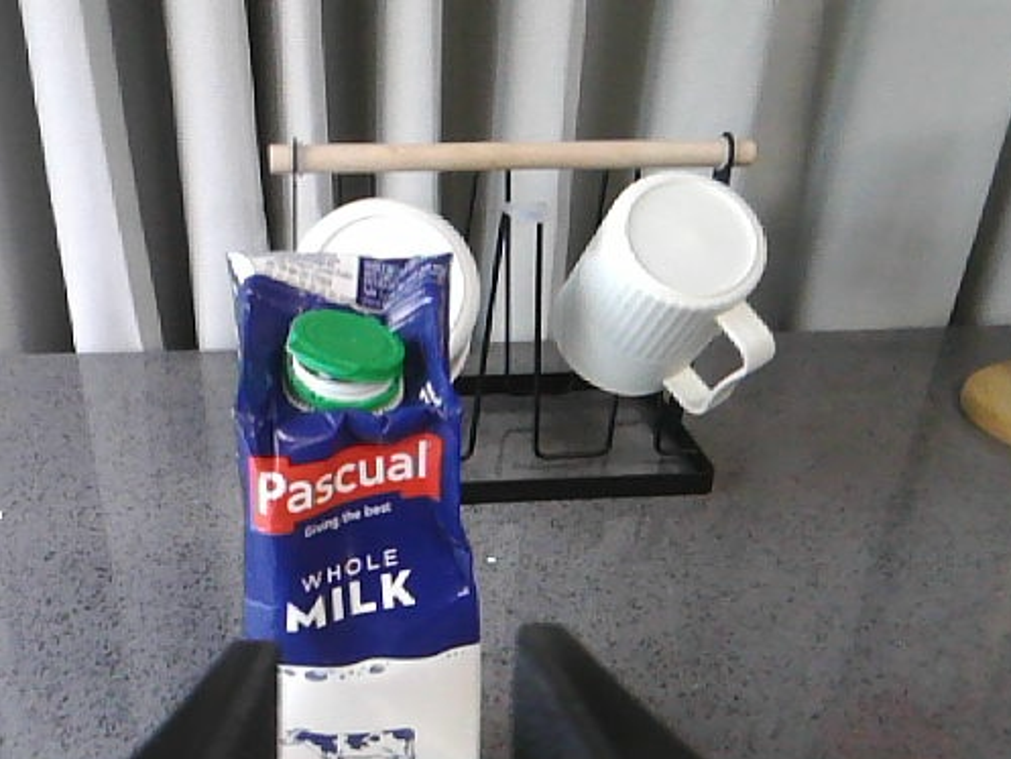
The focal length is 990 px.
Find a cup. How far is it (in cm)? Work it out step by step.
Position in the image: (662, 279)
Endpoints: (623, 393), (742, 199)
Size in the image = sqrt((742 - 623)**2 + (393 - 199)**2) = 228 px
Real size ~ 11.2 cm
Distance = focal length * real size / size in the image = 990 * 11.2 / 228 = 48.6 cm
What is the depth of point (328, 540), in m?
0.255
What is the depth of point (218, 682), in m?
0.098
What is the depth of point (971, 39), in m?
0.627
